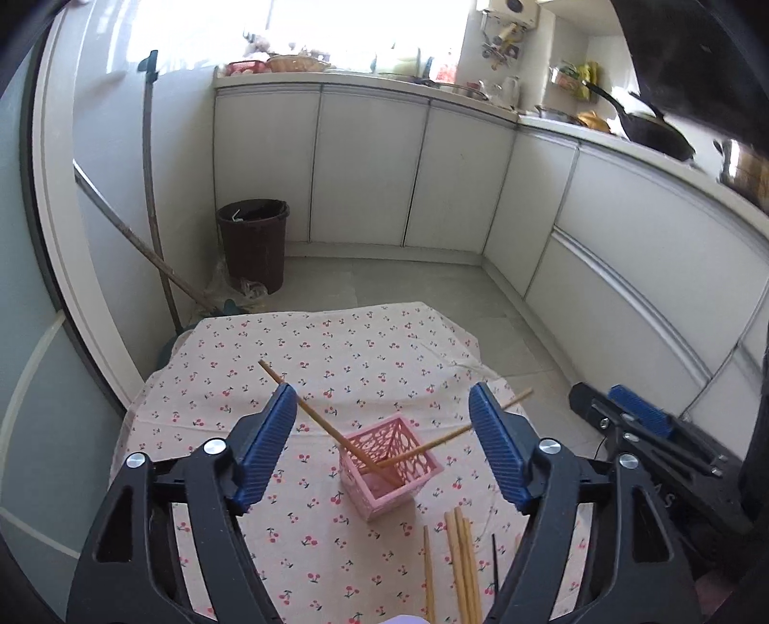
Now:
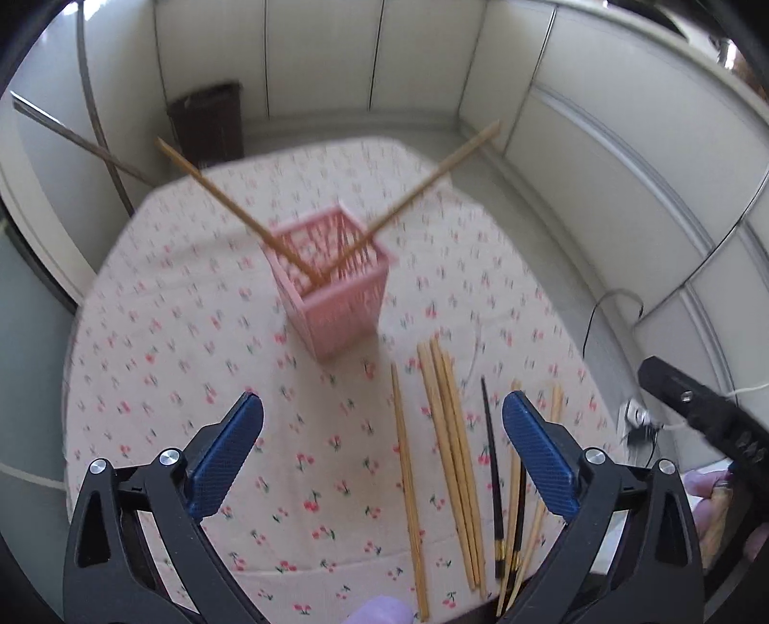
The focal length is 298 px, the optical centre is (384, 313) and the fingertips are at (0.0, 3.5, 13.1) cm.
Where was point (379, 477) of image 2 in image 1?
[409, 604]
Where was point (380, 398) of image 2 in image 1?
[413, 550]
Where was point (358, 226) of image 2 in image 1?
[412, 435]
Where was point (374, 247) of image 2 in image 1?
[425, 456]
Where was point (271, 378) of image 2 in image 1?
[327, 530]
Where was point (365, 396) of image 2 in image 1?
[402, 549]
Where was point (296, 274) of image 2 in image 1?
[359, 463]
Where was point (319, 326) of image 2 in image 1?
[379, 509]
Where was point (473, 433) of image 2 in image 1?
[482, 574]
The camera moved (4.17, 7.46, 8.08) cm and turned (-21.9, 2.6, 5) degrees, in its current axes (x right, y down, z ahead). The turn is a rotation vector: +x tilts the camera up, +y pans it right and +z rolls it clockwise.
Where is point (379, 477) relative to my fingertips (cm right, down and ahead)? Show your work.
In image 1: (409, 604)
Lens distortion: too large to triangulate
Depth ≈ 21.8 cm
Right of the camera ≈ -0.4 cm
Down from the camera ≈ 13.5 cm
From the fingertips = (right, down, depth) - fingertips = (-0.4, 13.5, 21.8) - (0.0, 3.5, 13.1) = (-0.4, 10.0, 8.7) cm
Would closing now pinch that exact spot? no
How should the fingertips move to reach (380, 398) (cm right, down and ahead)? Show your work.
In image 1: (413, 550)
Lens distortion: too large to triangulate
Depth ≈ 25.4 cm
Right of the camera ≈ -0.3 cm
Down from the camera ≈ 7.4 cm
From the fingertips = (right, down, depth) - fingertips = (-0.3, 7.4, 25.4) - (0.0, 3.5, 13.1) = (-0.3, 3.9, 12.3) cm
Would closing now pinch that exact spot? no
